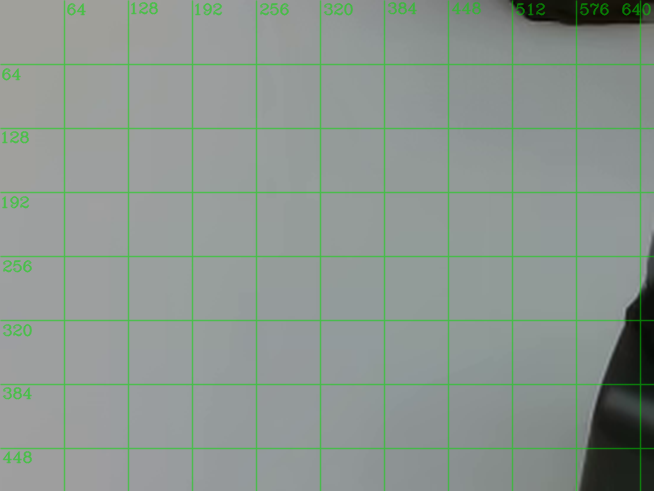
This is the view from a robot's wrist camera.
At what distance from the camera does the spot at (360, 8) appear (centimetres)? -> 52.2
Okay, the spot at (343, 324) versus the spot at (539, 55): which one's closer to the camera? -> spot at (343, 324)
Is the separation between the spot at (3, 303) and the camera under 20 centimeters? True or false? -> False
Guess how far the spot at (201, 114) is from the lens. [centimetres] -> 49.3
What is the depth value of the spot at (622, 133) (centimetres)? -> 48.2
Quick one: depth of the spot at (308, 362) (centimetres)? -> 43.1
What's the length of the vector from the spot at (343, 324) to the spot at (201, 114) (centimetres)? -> 10.0
